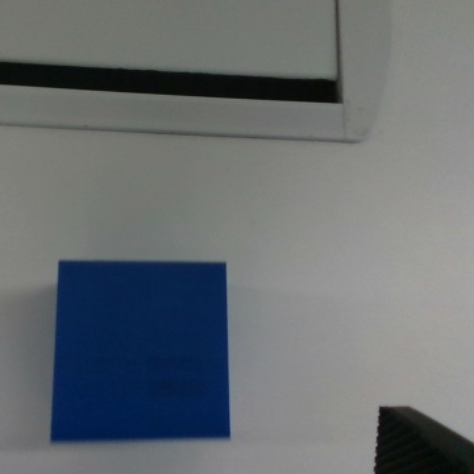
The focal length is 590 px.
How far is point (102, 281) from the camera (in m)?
0.18
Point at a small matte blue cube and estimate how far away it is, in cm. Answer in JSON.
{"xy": [141, 336], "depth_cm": 18.1}
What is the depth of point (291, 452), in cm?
22.3
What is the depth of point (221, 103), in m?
0.25
